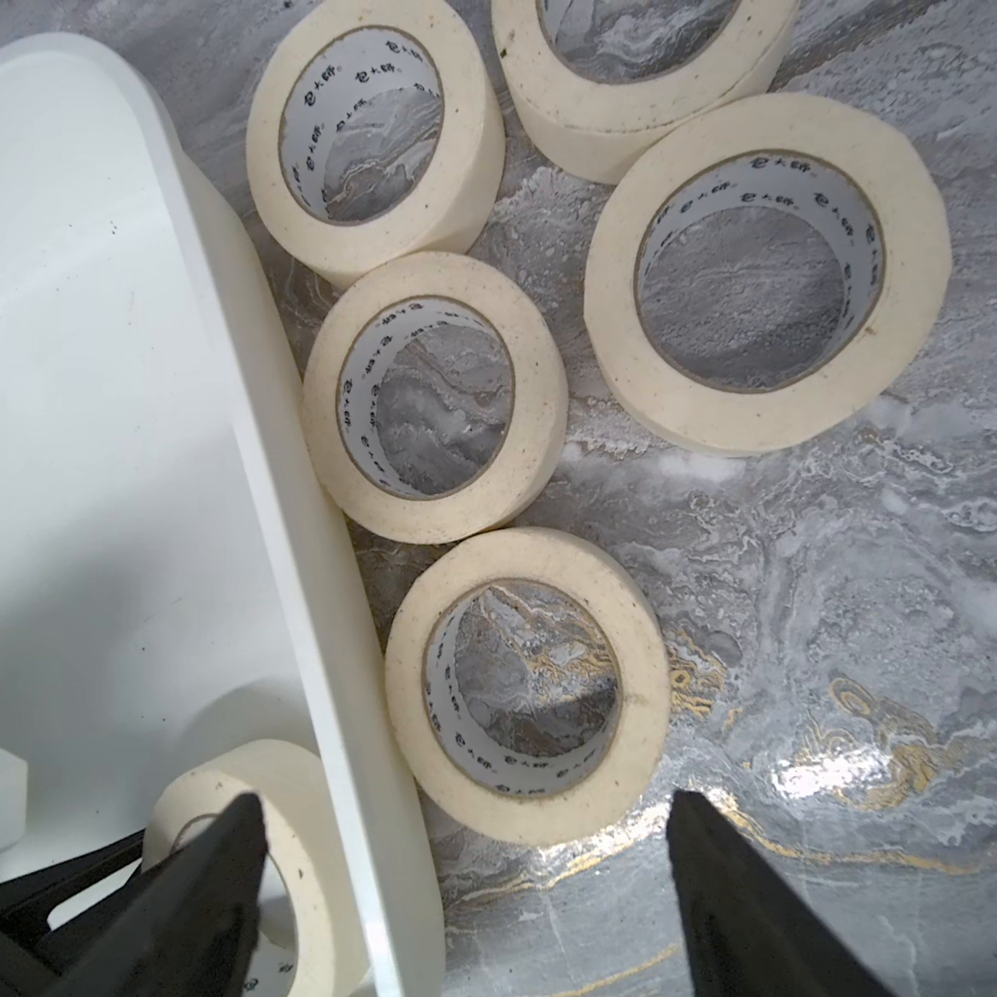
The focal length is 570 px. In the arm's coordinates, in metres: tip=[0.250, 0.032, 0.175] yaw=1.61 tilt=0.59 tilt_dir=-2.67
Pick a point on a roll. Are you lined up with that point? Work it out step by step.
Roll: at (798, 155)
Spot straight below the gripper: (579, 647)
Error right in the image: about 0.082 m
Error up in the image: about 0.172 m
Image right, in the arm's axes = (cos(yaw), sin(yaw)) = (cos(1.61), sin(1.61)) = (-0.039, 0.999)
Image up, in the arm's axes = (-sin(yaw), cos(yaw)) = (-0.999, -0.039)
Move = error right * image right + error up * image up = 0.082 * (-0.039, 0.999) + 0.172 * (-0.999, -0.039) = (-0.175, 0.075) m
Goal = tip + move = (0.250, 0.032) + (-0.175, 0.075) = (0.075, 0.107) m
Distance to move = sqrt((-0.175)^2 + 0.075^2) = 0.190 m
Lined up (within 0.02 m)? 0.190 >= 0.02, so no
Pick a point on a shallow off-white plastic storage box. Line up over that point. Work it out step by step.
Shallow off-white plastic storage box: at (29, 546)
Spot straight below the gripper: (579, 647)
Error right in the image: about -0.323 m
Error up in the image: about 0.040 m
Image right, in the arm's axes = (cos(yaw), sin(yaw)) = (cos(1.61), sin(1.61)) = (-0.039, 0.999)
Image up, in the arm's axes = (-sin(yaw), cos(yaw)) = (-0.999, -0.039)
Move = error right * image right + error up * image up = -0.323 * (-0.039, 0.999) + 0.040 * (-0.999, -0.039) = (-0.027, -0.324) m
Goal = tip + move = (0.250, 0.032) + (-0.027, -0.324) = (0.223, -0.292) m
Distance to move = sqrt((-0.027)^2 + (-0.324)^2) = 0.325 m
Already lined up (within 0.02 m)? 0.325 >= 0.02, so no
